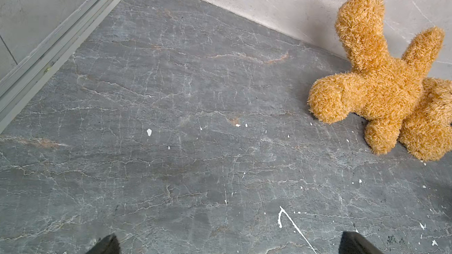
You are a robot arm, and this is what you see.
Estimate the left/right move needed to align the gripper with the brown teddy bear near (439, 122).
Right by 335 mm
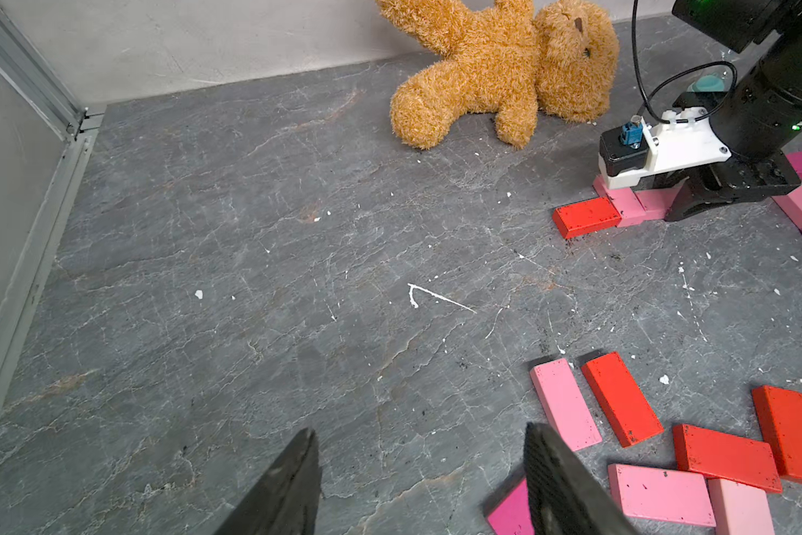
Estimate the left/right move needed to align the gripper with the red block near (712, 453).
Right by 200 mm
